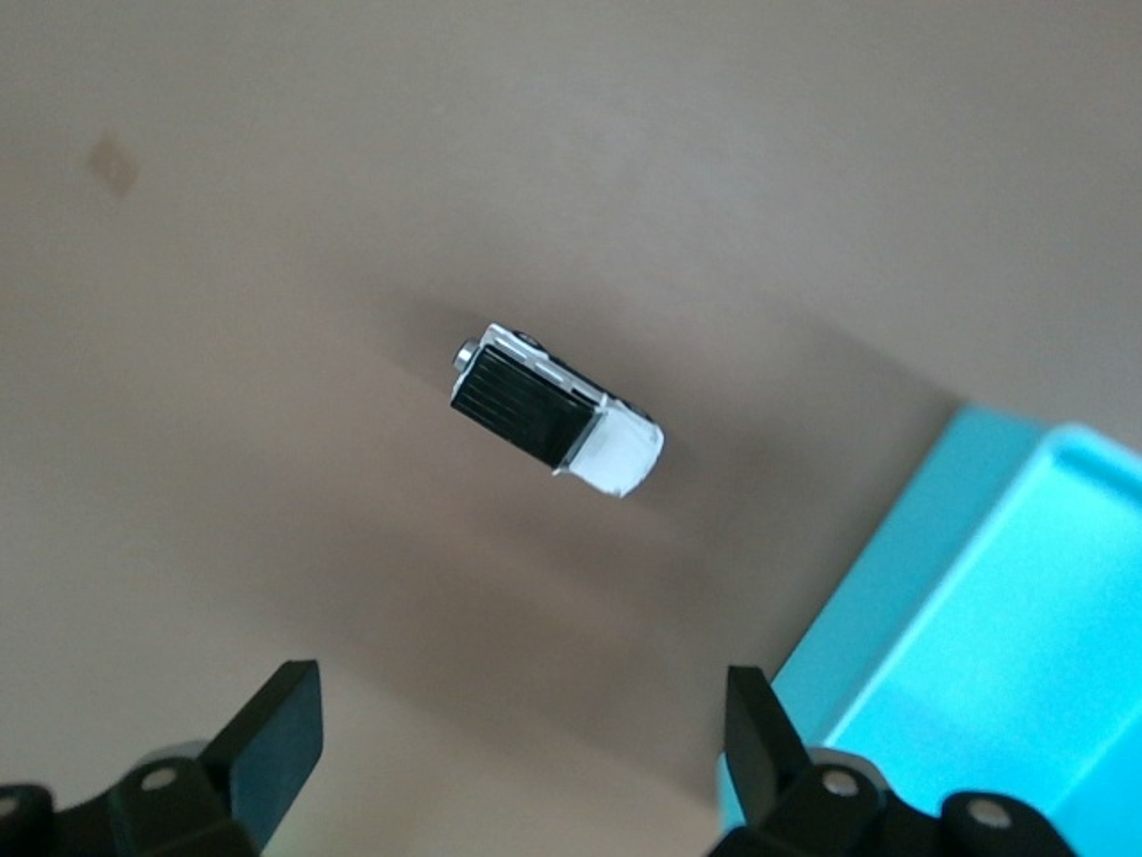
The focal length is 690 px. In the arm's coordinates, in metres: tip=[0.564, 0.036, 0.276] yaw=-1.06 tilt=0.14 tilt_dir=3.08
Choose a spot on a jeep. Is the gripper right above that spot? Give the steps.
Jeep: pixel (554, 411)
Going straight down, the gripper lands at: (582, 444)
Error right in the picture ≈ -0.015 m
Error up in the picture ≈ 0.019 m
Picture right, in the arm's axes = (cos(yaw), sin(yaw)) = (cos(-1.06), sin(-1.06)) = (0.489, -0.872)
Picture up, in the arm's axes = (-sin(yaw), cos(yaw)) = (0.872, 0.489)
Move = error right × picture right + error up × picture up = -0.015 × (0.489, -0.872) + 0.019 × (0.872, 0.489) = (0.009, 0.022) m
New position = tip + move = (0.564, 0.036) + (0.009, 0.022) = (0.573, 0.058) m
Length of the move = √(0.009² + 0.022²) = 0.024 m
Lined up (within 0.02 m)? 0.024 ≥ 0.02, so no
